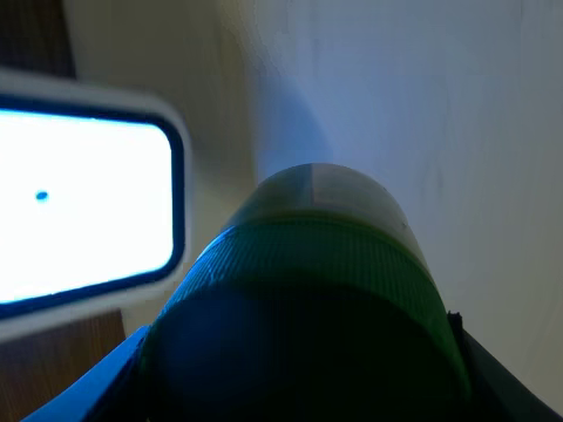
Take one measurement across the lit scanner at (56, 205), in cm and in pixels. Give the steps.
Real span ≈ 8.9 cm
Edge pixels: (56, 80), (56, 324)
Span in the image = 324 - 80 = 244 px
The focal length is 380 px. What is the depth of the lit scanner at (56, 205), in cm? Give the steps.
Distance from the camera = focal length · real span / span in the image = 380 · 8.9 / 244 = 13.9 cm
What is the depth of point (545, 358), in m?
0.18
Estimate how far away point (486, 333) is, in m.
0.19
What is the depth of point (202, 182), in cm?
21.4
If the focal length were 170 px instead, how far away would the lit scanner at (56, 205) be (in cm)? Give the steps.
Distance from the camera = focal length · real span / span in the image = 170 · 8.9 / 244 = 6.2 cm
